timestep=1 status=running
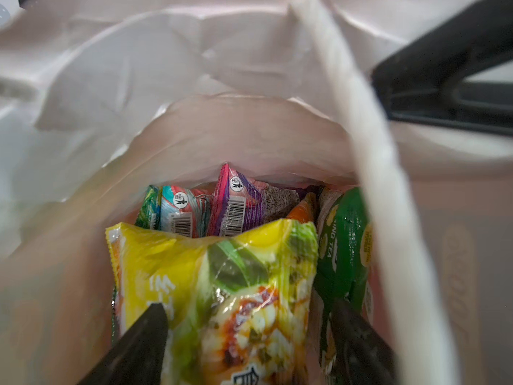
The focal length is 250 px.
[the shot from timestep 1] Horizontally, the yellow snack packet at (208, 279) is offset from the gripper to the left.
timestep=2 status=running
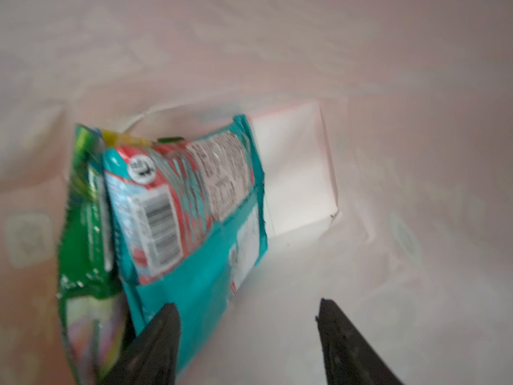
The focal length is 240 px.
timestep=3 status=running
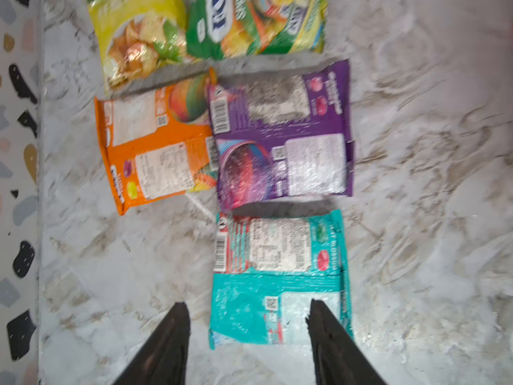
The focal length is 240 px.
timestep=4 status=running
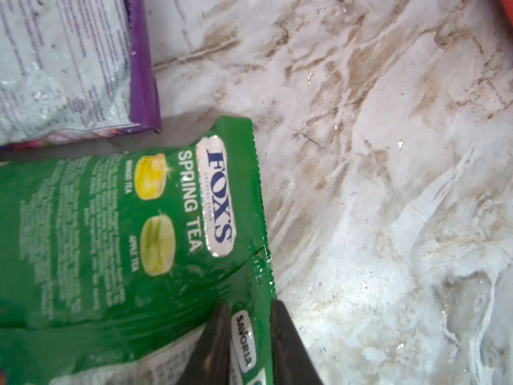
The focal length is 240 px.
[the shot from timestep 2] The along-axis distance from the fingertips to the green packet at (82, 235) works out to 1.5 cm.
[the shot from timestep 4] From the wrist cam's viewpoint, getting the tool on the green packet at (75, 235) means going up.
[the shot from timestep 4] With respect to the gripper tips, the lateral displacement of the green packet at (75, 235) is 5.7 cm to the left.
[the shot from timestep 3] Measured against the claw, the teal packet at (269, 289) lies right.
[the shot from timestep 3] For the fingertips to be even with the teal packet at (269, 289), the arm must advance 10.3 cm.
